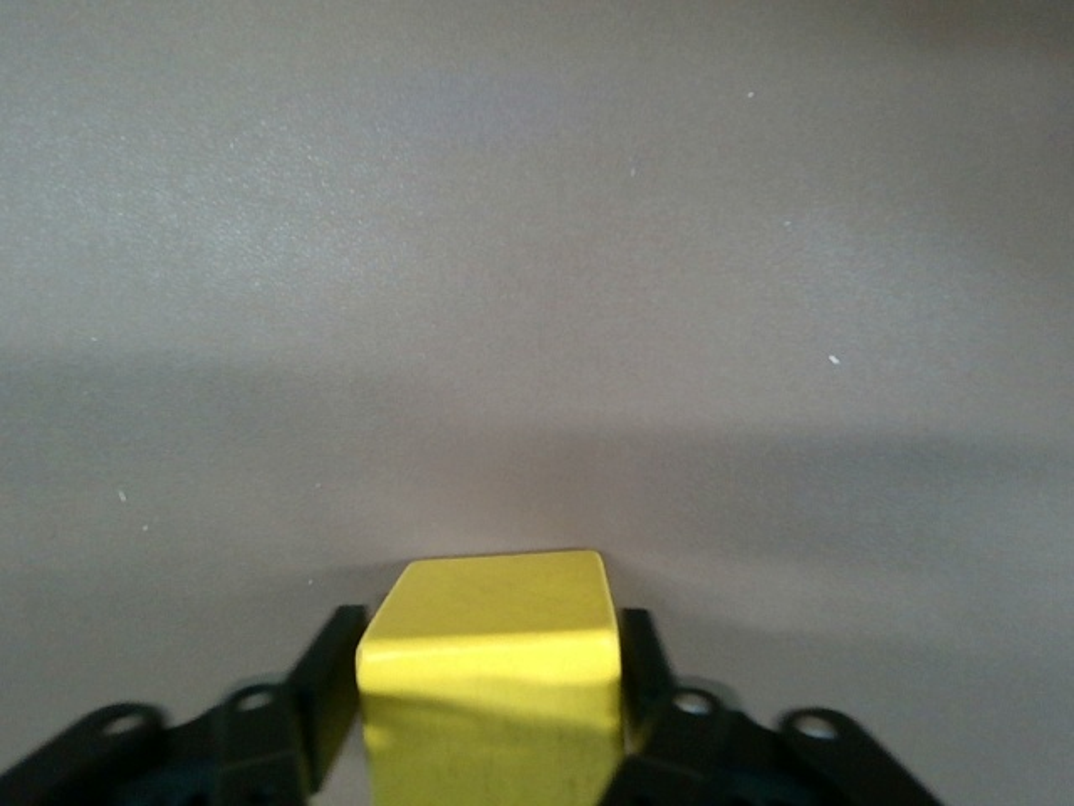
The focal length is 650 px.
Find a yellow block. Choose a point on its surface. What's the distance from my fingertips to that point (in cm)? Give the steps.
Where the fingertips would meet: pixel (498, 642), depth ~ 16.4 cm
Yellow block: pixel (490, 654), depth ~ 11.7 cm
Ahead = object depth - fingertip depth = 11.7 - 16.4 = -4.7 cm
Right of the fingertips ~ 0.2 cm
Down from the fingertips ~ -1.5 cm
Total distance = sqrt(ahead**2 + right**2 + down**2) = sqrt((-4.7)**2 + 0.2**2 + (-1.5)**2) = 4.9 cm
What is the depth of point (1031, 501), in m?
0.163
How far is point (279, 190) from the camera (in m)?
0.156
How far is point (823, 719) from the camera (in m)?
0.105
